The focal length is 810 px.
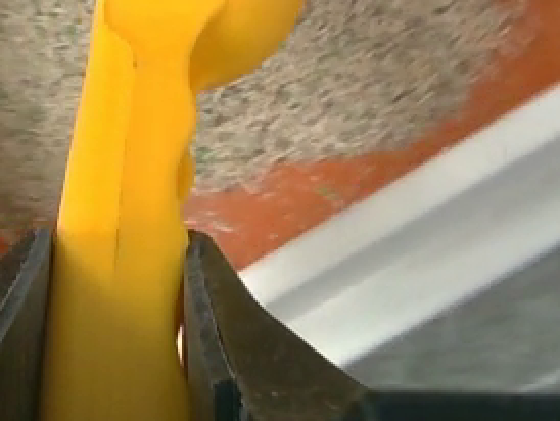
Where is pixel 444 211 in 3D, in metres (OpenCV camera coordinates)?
(0.045, 0.000, 0.234)

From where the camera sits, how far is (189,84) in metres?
0.154

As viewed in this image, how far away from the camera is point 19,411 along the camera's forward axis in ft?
0.326

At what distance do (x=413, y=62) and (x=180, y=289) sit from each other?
27.6cm

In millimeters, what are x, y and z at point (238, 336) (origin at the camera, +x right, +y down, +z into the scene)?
(-5, 15, 96)

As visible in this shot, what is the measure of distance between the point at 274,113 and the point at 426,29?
0.262 feet

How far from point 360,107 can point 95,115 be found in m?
0.248

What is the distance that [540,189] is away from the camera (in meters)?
0.265

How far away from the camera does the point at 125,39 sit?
6.10 inches

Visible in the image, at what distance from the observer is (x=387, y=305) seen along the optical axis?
270mm

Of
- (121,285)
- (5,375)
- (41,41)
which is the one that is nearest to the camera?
(5,375)

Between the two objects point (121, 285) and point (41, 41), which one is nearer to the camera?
point (121, 285)

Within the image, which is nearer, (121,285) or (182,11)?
(121,285)

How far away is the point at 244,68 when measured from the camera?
0.182 meters

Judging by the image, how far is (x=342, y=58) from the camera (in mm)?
378

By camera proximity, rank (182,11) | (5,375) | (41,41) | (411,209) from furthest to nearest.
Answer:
(41,41), (411,209), (182,11), (5,375)

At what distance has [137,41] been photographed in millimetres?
155

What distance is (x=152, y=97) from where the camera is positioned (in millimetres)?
149

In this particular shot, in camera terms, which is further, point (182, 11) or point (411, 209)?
point (411, 209)

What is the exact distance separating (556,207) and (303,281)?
0.094m

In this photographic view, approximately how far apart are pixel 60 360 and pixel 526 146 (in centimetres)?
14.6

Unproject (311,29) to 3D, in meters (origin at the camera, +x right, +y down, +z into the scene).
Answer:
(0.014, -0.084, 0.374)
